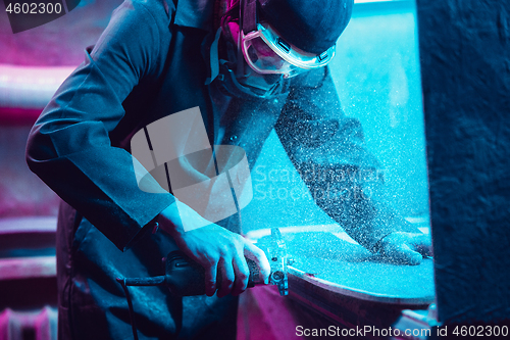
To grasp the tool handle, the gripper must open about 5.3 centimetres.
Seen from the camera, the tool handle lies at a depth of 63.4 centimetres.
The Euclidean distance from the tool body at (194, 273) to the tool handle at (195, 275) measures 0.4 centimetres.
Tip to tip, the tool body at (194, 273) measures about 27.0 centimetres.
